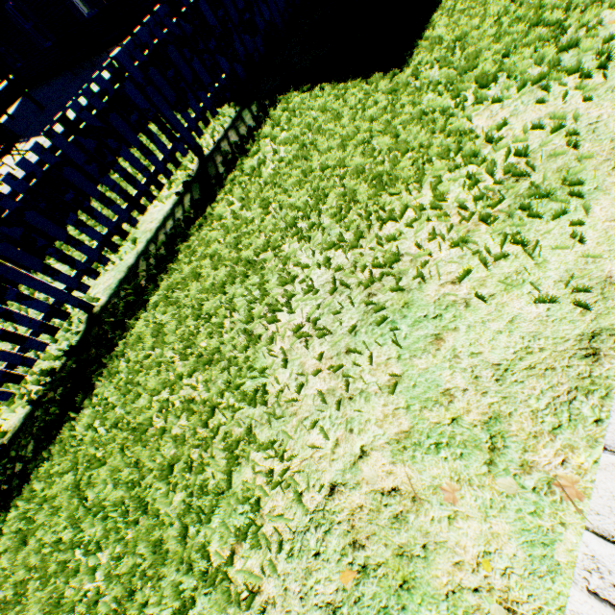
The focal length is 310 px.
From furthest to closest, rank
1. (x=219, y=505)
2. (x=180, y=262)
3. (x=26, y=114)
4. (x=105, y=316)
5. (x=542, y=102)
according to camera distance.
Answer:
(x=26, y=114) → (x=105, y=316) → (x=180, y=262) → (x=542, y=102) → (x=219, y=505)

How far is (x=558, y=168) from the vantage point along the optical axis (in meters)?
2.10

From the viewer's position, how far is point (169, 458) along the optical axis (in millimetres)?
2330

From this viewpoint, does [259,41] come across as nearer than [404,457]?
No

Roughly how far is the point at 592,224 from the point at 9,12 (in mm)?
21968

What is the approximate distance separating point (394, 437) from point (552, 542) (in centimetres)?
77

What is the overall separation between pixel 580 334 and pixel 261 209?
9.14 ft

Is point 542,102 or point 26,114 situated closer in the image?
point 542,102

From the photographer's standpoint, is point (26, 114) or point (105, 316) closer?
point (105, 316)

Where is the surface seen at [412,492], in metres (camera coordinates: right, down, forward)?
(0.56, 0.99, 1.65)

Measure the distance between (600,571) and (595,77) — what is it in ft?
10.3

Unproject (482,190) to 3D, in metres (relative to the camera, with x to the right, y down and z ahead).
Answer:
(1.30, -0.86, 2.28)

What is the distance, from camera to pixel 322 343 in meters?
2.29

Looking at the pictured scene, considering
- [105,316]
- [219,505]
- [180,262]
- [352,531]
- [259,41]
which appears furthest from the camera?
[259,41]

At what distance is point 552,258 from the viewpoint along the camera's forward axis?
1.87 m

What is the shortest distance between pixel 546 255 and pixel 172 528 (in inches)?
119

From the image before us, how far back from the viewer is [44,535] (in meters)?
2.54

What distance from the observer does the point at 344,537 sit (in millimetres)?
1688

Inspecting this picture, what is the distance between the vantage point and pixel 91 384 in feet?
10.6

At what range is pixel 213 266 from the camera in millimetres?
3154

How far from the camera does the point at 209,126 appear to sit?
4520 mm

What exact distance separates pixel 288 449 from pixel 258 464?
23cm

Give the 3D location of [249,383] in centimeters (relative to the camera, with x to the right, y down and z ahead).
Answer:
(-45, 60, 240)
